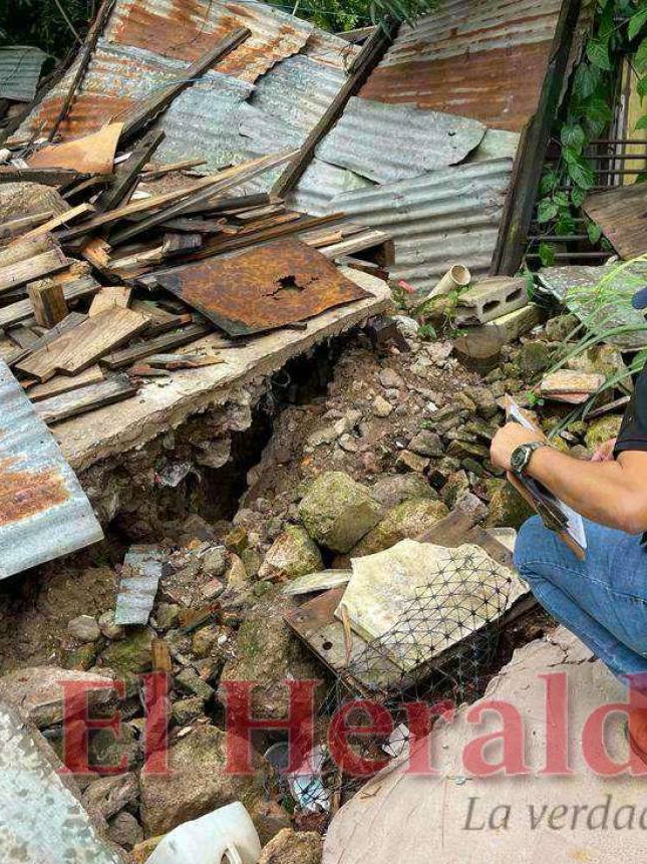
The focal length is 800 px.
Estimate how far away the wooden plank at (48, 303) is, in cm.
421.1
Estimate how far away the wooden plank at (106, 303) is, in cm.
443.4
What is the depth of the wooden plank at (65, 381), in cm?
382.2
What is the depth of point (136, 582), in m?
3.688
